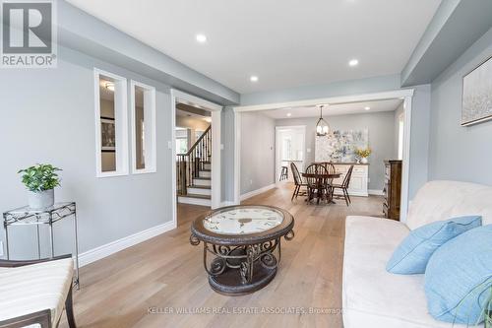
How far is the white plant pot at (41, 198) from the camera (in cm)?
177.4
